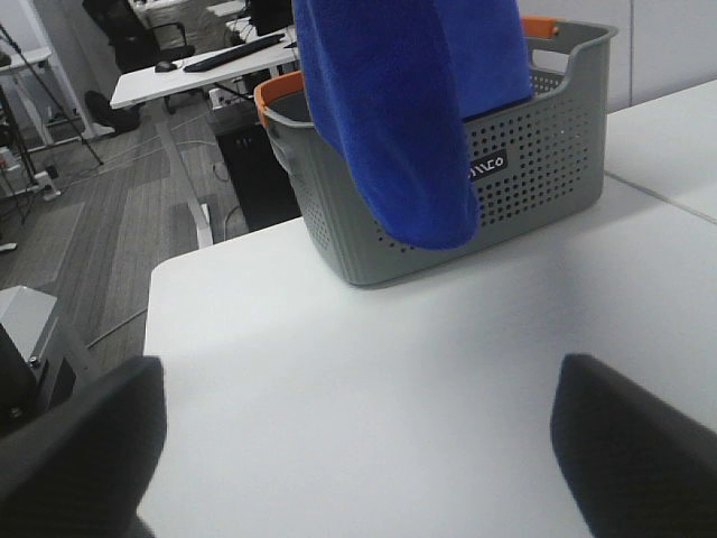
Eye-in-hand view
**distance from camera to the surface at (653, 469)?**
~8.6 cm

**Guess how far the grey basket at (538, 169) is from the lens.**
~55.8 cm

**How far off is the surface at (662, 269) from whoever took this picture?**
~52.2 cm

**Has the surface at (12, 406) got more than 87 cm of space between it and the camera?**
no

